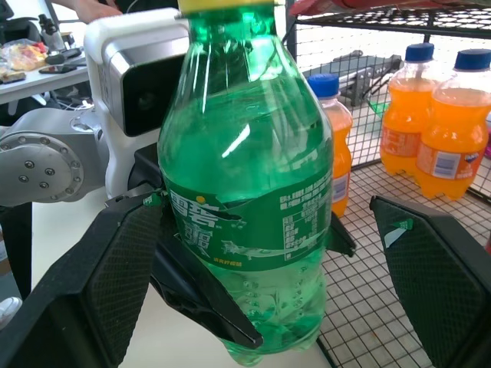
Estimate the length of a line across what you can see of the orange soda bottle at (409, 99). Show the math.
Real span ≈ 15.7 cm
Opposite edges: (388, 171), (427, 43)
Span in the image = sqrt((427 - 388)^2 + (171 - 43)^2) = 134 px
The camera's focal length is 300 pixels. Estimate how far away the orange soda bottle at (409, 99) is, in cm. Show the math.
Depth = focal length * real span / span in the image = 300 * 15.7 / 134 = 35.1 cm
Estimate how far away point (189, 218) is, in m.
0.101
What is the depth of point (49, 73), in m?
1.129
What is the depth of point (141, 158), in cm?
13.8
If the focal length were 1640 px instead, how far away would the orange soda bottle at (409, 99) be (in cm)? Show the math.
Depth = focal length * real span / span in the image = 1640 * 15.7 / 134 = 192.1 cm
